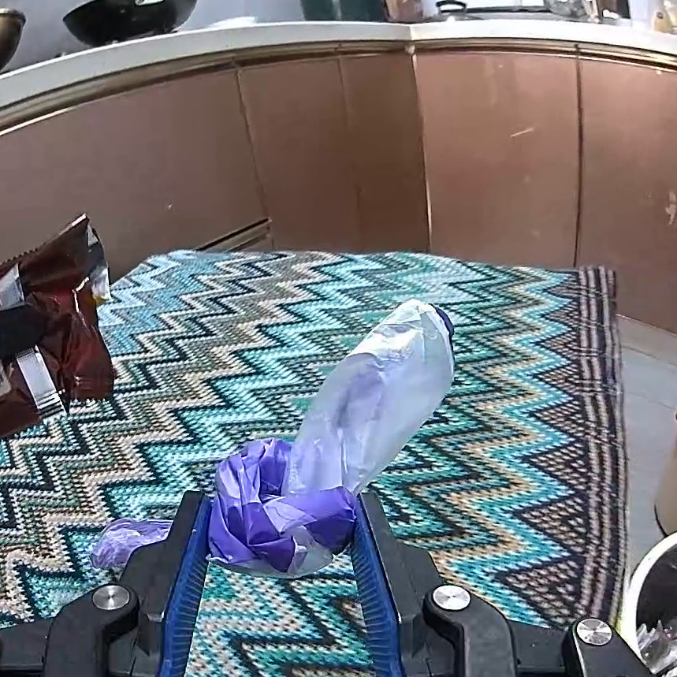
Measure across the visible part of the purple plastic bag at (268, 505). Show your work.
Actual span: about 3.4 cm
Edges: (215, 498), (355, 517)
Span in pixels = sqrt((355 - 215)^2 + (517 - 498)^2) = 141 px
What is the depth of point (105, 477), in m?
0.330
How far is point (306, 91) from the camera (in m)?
0.863
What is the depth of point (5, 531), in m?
0.297
